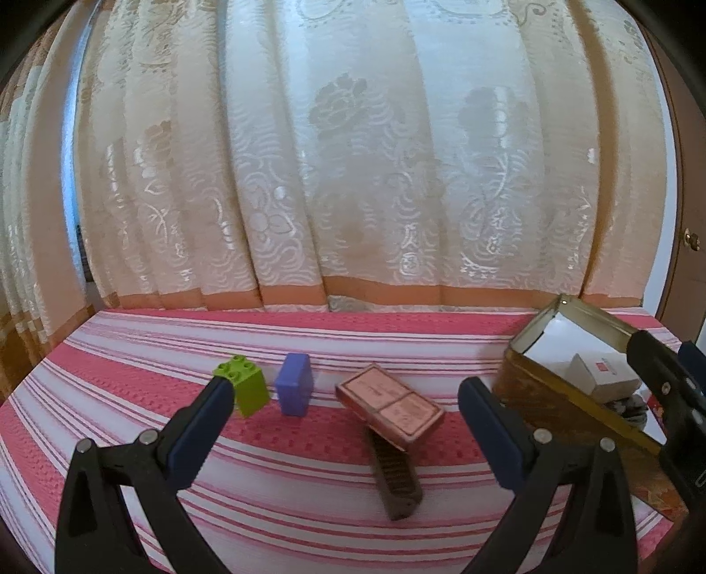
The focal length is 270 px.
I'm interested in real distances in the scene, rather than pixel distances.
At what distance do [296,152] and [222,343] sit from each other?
0.255 m

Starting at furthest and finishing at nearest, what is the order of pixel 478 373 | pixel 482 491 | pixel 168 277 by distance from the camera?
pixel 168 277, pixel 478 373, pixel 482 491

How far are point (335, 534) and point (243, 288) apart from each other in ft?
1.035

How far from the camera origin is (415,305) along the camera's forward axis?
0.355m

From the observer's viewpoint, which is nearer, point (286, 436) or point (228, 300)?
point (286, 436)

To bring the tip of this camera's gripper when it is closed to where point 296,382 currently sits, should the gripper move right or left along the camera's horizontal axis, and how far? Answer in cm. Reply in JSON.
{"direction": "left", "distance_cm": 3.6}

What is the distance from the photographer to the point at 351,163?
0.286 m

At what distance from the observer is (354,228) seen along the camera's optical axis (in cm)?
32.8

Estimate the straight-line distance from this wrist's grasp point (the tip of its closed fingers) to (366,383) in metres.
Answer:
0.071

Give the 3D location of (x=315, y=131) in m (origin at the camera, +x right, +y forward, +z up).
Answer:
(-0.038, 0.290, 0.214)

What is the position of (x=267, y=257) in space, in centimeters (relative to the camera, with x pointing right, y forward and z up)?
(-9.7, 32.4, 5.6)

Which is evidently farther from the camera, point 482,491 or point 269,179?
point 269,179

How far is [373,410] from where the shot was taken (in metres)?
0.169

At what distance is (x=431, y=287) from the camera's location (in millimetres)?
342

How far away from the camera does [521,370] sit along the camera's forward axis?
0.180m

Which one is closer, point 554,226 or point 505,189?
point 505,189

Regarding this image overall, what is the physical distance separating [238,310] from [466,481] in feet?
1.154

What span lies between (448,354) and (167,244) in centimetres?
40.6

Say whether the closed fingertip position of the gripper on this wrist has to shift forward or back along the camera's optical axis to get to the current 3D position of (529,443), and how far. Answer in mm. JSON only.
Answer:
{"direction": "back", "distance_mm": 70}

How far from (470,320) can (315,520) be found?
0.296 meters

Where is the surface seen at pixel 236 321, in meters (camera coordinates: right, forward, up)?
(-0.149, 0.349, -0.026)

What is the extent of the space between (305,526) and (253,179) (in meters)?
0.320

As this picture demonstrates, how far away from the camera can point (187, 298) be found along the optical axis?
1.231ft

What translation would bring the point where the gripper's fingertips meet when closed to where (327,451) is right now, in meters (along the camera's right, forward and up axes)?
(-0.013, 0.044, -0.074)

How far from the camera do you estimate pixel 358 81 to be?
8.93 inches

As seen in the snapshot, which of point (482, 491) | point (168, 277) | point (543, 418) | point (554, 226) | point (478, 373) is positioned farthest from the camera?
point (168, 277)

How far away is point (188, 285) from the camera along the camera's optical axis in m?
0.364
